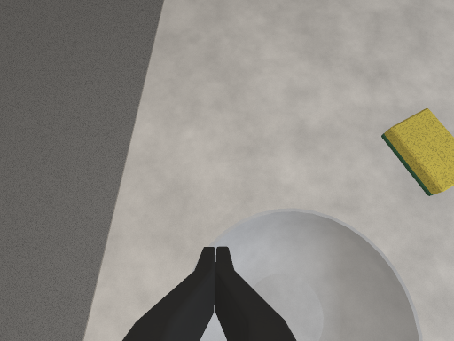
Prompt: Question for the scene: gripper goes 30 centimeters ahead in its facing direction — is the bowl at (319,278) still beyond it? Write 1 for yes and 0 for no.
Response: 0

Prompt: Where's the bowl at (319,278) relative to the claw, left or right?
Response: right

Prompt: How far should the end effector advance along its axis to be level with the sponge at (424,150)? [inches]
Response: 6.7

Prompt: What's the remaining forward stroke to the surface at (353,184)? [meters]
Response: 0.182

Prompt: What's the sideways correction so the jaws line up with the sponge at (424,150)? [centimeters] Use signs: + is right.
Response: 23.3

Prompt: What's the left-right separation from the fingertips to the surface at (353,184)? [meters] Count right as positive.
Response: 0.158

